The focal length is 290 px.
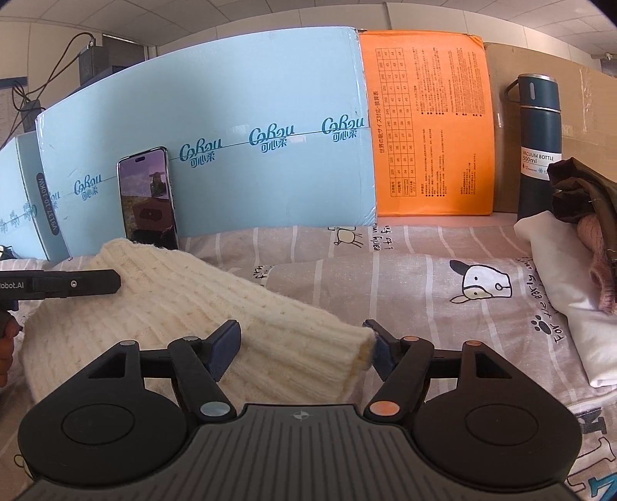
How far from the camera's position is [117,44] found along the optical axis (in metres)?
2.333

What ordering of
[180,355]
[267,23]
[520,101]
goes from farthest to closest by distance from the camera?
[267,23], [520,101], [180,355]

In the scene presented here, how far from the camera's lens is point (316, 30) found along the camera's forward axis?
0.873ft

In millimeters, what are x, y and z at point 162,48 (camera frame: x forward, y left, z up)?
(3079, 2054, 3119)

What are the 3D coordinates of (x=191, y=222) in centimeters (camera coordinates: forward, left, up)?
(34.6, 13.7, 4.5)

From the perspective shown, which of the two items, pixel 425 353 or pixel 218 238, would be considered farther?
pixel 218 238

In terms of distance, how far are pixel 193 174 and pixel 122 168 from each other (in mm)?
95

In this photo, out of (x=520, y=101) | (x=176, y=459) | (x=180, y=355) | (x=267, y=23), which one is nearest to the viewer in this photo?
(x=176, y=459)

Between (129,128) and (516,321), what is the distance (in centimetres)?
44.5

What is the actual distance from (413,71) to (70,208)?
0.527m

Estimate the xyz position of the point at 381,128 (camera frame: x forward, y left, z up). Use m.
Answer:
(0.370, -0.116, 0.184)

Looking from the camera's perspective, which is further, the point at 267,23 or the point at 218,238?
the point at 267,23

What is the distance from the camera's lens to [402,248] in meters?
0.322

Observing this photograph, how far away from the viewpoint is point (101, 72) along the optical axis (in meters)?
0.283

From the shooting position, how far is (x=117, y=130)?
28.6 centimetres

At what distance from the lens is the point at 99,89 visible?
0.257 metres

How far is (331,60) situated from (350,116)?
0.251ft

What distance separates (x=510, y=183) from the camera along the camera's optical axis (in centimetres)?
34.8

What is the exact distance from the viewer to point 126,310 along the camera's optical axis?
16.9 cm

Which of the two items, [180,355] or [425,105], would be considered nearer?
[180,355]

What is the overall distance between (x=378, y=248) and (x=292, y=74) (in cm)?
23.1

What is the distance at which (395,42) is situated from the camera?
30.4 centimetres

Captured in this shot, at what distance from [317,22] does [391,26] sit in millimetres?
989
